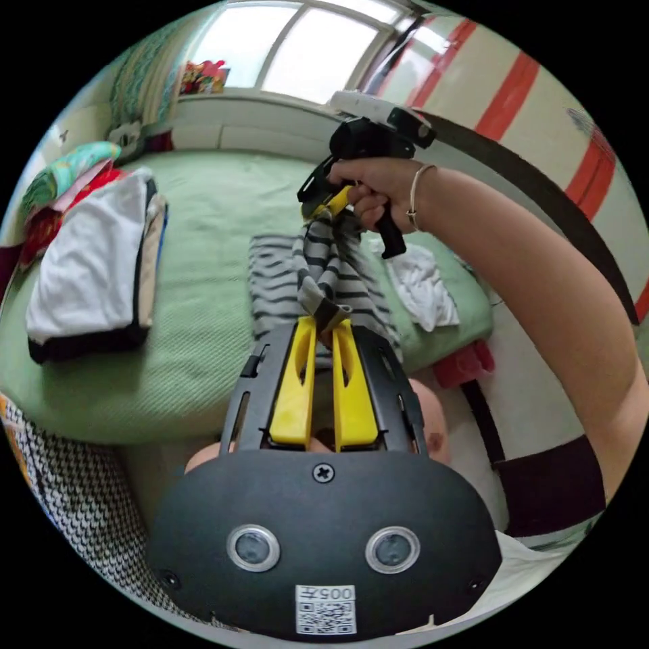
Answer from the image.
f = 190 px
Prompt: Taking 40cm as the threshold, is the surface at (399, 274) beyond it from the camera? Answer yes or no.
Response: Yes

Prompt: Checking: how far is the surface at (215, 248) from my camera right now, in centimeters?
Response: 40.7cm

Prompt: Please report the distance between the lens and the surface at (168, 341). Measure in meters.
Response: 0.277m

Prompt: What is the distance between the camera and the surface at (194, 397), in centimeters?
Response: 26.3cm

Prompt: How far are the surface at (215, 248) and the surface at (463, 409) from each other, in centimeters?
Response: 169.5cm

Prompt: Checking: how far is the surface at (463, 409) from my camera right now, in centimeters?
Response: 112.7cm

